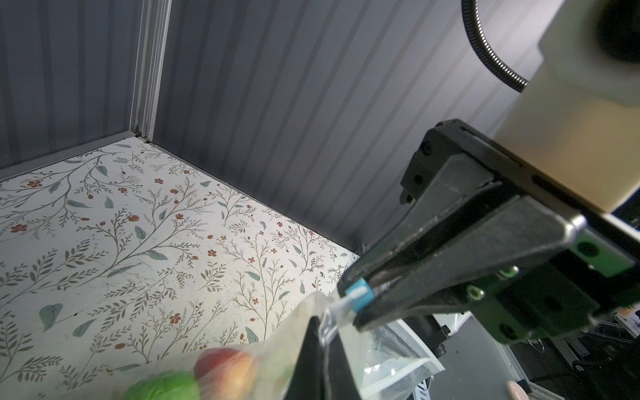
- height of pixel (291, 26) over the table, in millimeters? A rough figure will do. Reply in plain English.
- Its height is 385 mm.
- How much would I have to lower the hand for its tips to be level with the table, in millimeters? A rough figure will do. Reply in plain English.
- The drop is 306 mm.
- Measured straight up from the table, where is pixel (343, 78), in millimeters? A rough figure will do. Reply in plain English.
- Its height is 360 mm.
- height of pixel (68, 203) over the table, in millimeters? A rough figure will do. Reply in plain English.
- It's 0 mm up.
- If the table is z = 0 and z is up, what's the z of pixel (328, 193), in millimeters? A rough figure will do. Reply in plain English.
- It's 92 mm up.
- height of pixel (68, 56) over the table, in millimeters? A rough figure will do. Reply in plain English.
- It's 159 mm up.
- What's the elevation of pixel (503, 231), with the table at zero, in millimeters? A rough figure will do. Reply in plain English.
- Its height is 373 mm.
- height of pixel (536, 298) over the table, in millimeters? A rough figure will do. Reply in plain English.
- It's 356 mm up.
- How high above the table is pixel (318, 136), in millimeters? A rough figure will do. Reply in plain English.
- It's 219 mm up.
